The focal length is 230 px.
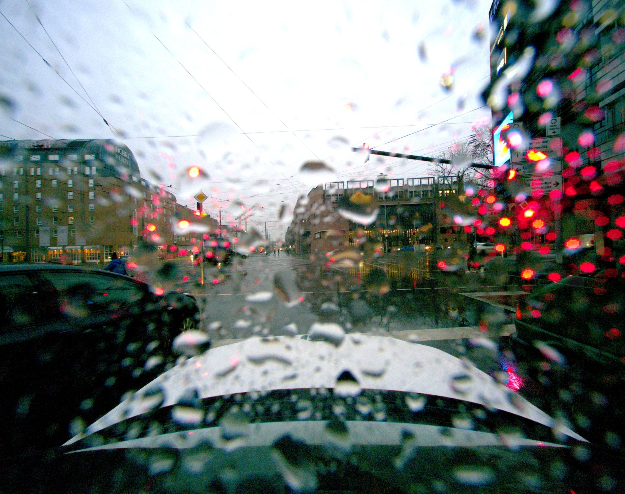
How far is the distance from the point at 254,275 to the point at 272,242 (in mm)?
44865

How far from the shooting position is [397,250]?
47210 mm

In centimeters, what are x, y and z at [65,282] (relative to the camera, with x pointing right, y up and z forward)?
(-226, -33, 211)

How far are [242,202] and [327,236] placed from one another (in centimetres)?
6755

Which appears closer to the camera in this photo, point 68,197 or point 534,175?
point 534,175

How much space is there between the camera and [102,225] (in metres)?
52.6

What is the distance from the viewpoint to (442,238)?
6422 centimetres

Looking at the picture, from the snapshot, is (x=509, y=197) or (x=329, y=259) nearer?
(x=509, y=197)

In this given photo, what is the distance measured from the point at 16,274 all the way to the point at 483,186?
16567mm

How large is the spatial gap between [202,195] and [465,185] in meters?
14.1

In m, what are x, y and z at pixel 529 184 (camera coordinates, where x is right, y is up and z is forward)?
(10.87, 3.09, 11.94)

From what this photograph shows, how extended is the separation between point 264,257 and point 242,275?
1749 inches

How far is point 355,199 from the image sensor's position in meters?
66.6

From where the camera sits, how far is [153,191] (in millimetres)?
9781

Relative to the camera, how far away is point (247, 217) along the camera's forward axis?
1138 cm

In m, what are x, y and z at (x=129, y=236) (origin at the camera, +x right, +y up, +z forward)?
(-46.34, 2.14, 57.96)

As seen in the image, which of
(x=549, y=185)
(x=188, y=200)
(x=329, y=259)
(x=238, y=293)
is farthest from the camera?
(x=329, y=259)

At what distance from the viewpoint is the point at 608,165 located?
10.2m

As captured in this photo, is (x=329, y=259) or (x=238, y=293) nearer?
(x=238, y=293)

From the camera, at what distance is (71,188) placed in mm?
52272

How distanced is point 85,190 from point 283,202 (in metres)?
58.6

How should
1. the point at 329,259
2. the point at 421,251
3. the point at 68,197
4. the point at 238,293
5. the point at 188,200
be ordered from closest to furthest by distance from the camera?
1. the point at 238,293
2. the point at 188,200
3. the point at 329,259
4. the point at 421,251
5. the point at 68,197

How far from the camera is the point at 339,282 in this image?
10.1 metres
